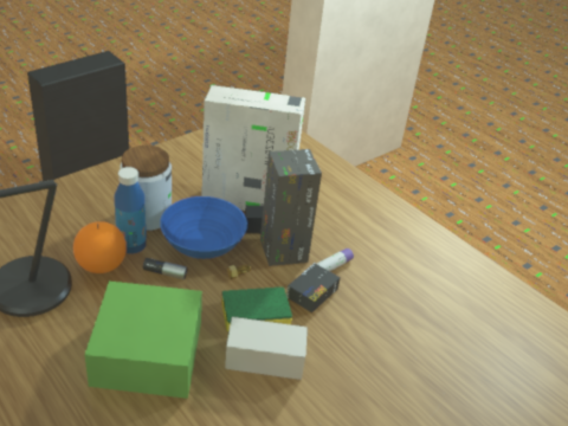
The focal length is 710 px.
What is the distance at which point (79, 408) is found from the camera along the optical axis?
3.019 ft

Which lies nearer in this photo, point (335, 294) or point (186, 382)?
point (186, 382)

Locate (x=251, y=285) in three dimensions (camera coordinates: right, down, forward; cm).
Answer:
(-5.2, 11.6, 113.6)

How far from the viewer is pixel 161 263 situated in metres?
1.125

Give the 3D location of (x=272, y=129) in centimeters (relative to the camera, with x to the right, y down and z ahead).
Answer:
(-1.9, -13.7, 117.4)

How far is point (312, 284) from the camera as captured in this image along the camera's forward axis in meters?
1.113

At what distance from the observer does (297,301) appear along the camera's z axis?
1.109m

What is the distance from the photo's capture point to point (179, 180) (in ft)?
4.396

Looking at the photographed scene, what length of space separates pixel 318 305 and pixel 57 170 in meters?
1.627

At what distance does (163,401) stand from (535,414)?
0.498 m

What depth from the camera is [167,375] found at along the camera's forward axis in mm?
925

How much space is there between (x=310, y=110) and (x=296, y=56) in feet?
0.667

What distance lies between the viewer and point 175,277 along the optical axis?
1.124 m

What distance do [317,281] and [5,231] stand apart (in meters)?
0.538

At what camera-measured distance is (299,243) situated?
1.159 metres

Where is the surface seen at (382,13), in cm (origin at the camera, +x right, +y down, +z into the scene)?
(35.2, -71.5, 259.5)

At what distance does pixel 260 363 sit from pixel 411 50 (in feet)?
6.859

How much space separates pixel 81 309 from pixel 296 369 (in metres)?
0.339

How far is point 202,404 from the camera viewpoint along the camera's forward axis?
949mm
